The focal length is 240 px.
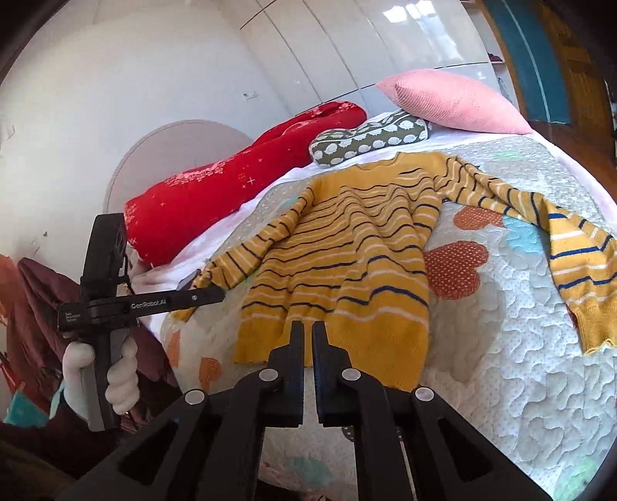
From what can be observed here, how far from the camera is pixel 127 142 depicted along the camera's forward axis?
1119mm

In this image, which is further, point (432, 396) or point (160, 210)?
point (160, 210)

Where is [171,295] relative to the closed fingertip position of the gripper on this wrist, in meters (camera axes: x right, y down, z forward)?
(-0.115, -0.011, 0.050)

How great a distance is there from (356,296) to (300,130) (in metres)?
0.946

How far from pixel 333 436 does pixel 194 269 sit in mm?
584

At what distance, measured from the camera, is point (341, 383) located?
0.250ft

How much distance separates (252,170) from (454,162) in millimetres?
699

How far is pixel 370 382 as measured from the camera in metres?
0.074

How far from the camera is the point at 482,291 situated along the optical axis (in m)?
0.186

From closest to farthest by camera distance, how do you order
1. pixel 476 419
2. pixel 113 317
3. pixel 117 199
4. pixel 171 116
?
pixel 476 419, pixel 113 317, pixel 117 199, pixel 171 116

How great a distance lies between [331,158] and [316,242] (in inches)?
17.63

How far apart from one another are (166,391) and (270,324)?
0.421 metres

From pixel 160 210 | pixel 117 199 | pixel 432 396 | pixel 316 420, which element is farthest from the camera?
pixel 117 199

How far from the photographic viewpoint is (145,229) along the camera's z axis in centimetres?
73.1

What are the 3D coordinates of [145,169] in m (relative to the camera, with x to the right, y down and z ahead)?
(-1.059, -0.642, 1.223)

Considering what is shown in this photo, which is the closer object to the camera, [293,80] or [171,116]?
[171,116]

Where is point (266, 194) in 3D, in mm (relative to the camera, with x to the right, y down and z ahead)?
(-127, -236, 760)

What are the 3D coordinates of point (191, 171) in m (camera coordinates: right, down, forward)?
(-0.474, -0.399, 0.864)

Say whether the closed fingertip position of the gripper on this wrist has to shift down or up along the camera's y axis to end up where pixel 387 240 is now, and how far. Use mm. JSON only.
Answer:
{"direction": "up", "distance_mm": 67}

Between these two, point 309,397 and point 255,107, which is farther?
point 255,107

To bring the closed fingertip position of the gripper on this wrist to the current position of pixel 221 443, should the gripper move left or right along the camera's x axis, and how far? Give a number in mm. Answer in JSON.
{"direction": "left", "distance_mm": 24}

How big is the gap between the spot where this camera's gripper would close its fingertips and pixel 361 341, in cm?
8.3

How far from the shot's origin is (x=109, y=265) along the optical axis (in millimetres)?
160

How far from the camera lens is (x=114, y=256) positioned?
6.53 inches

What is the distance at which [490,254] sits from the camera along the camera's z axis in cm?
20.7

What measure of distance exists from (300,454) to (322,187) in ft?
1.708

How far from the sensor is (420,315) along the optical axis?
175 mm
